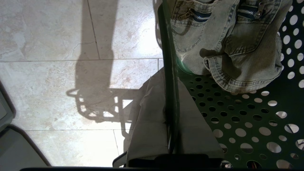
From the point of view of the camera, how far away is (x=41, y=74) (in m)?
0.58

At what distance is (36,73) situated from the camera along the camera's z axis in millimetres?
577

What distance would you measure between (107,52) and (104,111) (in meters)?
0.27

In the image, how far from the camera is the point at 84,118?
69.9cm

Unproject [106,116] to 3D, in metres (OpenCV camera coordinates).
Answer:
(-0.206, 0.133, 0.696)

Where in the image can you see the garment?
(228, 47)

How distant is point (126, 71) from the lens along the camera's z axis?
1.922ft

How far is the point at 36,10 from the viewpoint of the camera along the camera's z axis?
47.0cm

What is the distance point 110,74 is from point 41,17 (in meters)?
0.28

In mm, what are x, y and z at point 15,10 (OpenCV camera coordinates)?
(-416, -234, 468)

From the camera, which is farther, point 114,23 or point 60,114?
point 60,114

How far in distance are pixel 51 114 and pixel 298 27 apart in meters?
0.85

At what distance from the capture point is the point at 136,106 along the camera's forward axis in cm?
66.7

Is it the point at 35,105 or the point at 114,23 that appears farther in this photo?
the point at 35,105

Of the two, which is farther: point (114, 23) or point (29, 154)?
point (29, 154)

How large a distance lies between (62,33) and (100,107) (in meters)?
0.32

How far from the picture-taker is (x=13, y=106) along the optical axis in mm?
662

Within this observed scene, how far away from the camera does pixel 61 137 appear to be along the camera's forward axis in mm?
762
